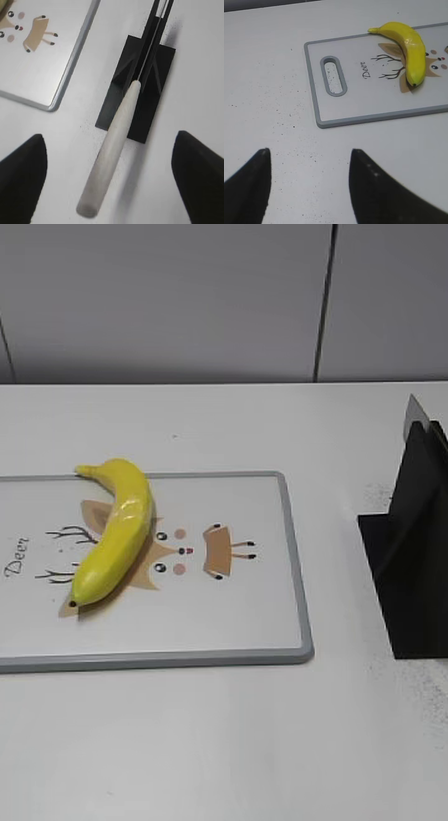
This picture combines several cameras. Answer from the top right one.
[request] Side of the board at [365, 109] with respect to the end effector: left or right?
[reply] Hmm, right.
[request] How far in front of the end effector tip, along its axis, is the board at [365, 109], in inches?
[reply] The board at [365, 109]: 10.2 inches.
